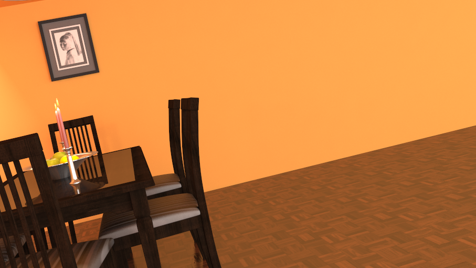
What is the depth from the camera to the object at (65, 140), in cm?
173.2
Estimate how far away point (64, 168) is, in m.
1.950
